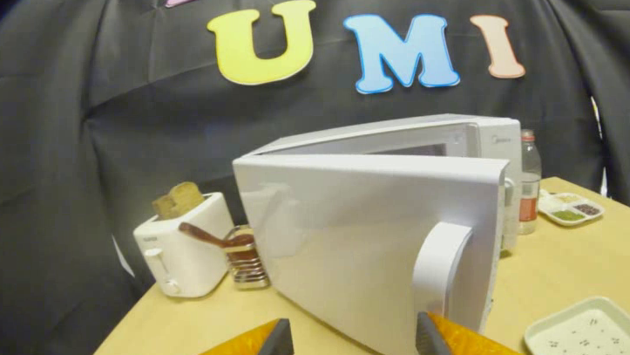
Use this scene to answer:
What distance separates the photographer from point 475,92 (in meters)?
0.816

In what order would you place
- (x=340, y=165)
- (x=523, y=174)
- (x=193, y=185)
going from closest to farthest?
(x=340, y=165)
(x=523, y=174)
(x=193, y=185)

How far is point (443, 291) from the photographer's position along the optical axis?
128 millimetres

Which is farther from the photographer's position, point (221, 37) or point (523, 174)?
point (221, 37)

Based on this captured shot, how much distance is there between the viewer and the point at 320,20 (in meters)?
0.785

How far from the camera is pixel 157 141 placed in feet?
2.533

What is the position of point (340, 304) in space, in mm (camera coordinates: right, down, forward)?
(26, 165, 286)

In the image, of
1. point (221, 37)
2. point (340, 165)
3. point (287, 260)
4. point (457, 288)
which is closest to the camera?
point (457, 288)

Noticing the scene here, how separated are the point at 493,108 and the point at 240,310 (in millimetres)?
1024

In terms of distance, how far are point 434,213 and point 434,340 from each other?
0.287 feet

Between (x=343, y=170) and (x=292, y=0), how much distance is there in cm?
88.4

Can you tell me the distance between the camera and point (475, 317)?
14.5 centimetres

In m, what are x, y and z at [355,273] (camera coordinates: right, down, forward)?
(0.036, 0.100, 0.241)

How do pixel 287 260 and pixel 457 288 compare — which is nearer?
pixel 457 288

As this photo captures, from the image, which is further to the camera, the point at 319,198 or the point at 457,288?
the point at 319,198

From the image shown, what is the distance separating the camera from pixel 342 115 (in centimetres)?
83.8

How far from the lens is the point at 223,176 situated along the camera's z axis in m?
0.817

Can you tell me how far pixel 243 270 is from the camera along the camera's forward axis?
1.630 ft

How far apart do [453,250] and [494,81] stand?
3.229ft

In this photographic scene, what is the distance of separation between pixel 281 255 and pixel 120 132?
762 mm

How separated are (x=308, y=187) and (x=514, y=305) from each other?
13.40 inches

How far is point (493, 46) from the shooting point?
2.536 ft

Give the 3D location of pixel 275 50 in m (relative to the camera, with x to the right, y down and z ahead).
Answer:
(-0.134, -0.456, 0.792)
